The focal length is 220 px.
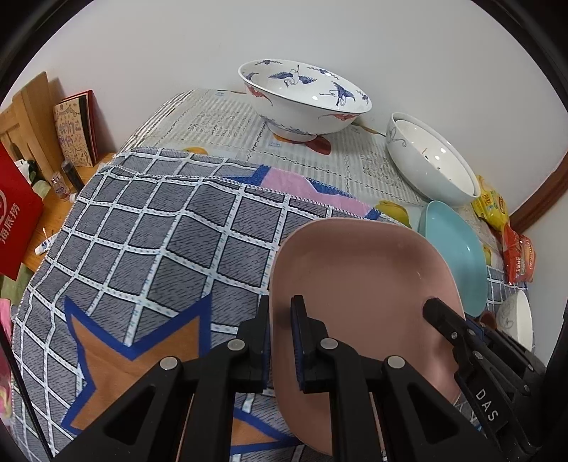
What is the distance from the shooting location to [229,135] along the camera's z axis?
254 mm

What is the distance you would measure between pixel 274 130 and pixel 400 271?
23.9 centimetres

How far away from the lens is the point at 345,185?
0.825 ft

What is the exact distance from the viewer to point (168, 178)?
19.2 centimetres

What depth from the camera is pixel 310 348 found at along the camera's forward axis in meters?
0.076

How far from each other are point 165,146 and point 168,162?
0.038 m

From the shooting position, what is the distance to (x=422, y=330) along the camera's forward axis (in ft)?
0.442

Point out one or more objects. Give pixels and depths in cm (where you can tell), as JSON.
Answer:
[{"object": "wooden stand", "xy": [36, 117]}, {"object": "white bowl", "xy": [430, 166], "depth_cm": 21.7}, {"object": "blue plate", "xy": [458, 256], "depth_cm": 23.7}, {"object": "crane-pattern bowl", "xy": [305, 95], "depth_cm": 29.6}]

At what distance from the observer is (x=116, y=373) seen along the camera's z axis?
9.8cm

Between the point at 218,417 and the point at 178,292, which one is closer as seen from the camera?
the point at 218,417

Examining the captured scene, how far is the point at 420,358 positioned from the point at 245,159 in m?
0.258

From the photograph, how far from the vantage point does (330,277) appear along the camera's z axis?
148 millimetres

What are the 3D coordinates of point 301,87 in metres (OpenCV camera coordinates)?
(0.035, -0.263, 0.289)

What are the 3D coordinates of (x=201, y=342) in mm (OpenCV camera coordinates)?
(-53, 63, 128)

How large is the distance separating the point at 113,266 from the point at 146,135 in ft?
0.659

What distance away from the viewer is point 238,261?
0.568 feet

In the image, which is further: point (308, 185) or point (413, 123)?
point (413, 123)

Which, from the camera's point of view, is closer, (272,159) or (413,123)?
(272,159)
